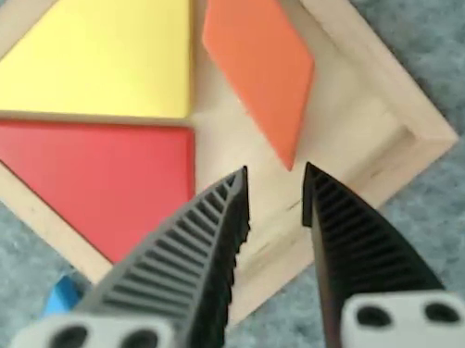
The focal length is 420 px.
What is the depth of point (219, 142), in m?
0.132
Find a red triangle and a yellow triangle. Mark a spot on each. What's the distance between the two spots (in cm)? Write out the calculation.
Red triangle: at (98, 174), depth ≈ 13.0 cm
Yellow triangle: at (118, 36), depth ≈ 12.1 cm
Offset across the image ≈ 4.2 cm
Depth offset = 13.0 - 12.1 = 0.9 cm
Distance = sqrt(offset across the image^2 + depth offset^2) = sqrt(4.2^2 + 0.9^2) = 4.3 cm
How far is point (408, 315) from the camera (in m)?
0.071
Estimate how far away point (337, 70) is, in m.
0.129
